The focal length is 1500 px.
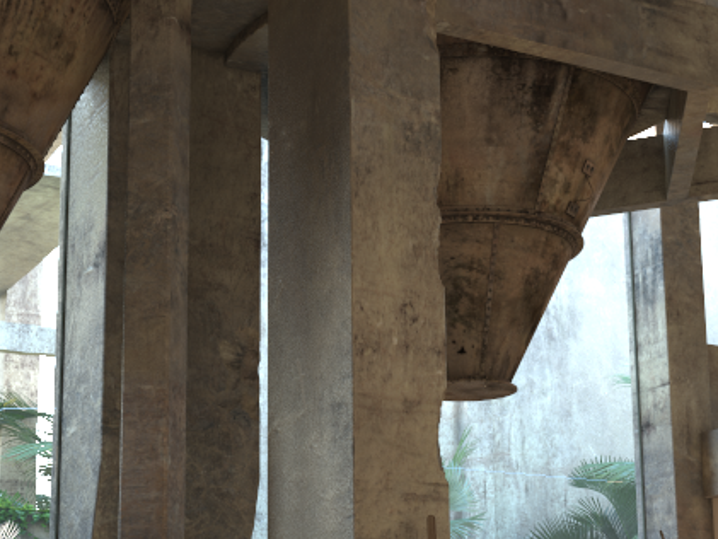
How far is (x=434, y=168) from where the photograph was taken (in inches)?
356

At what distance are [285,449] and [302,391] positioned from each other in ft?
1.28

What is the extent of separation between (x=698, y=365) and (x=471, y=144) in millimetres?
6002

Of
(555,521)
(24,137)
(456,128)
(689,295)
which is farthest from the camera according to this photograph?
(555,521)

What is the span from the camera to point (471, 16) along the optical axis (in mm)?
10628

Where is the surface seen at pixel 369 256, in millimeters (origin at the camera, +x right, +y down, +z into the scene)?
(56, -68, 8641)

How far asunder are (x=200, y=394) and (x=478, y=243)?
250 cm

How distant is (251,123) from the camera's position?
12.7m

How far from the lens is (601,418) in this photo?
6147cm

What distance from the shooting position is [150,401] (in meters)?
9.35

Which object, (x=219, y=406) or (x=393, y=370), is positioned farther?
(x=219, y=406)

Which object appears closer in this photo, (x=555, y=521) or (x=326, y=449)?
(x=326, y=449)

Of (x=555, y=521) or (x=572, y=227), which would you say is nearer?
(x=572, y=227)

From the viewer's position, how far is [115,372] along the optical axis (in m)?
11.5

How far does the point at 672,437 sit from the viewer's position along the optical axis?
53.3 feet

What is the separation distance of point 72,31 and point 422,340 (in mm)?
3568

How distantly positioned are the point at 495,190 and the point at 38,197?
4064 cm

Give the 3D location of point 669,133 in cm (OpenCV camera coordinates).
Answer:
(274, -118, 1359)

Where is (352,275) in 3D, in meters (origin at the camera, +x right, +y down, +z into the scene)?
(-0.04, 0.04, 8.55)

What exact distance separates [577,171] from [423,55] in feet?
10.9

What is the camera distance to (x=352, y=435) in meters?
8.29

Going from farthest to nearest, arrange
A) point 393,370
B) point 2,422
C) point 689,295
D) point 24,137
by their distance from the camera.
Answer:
point 2,422 > point 689,295 > point 24,137 > point 393,370

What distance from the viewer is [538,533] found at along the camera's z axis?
56171 mm
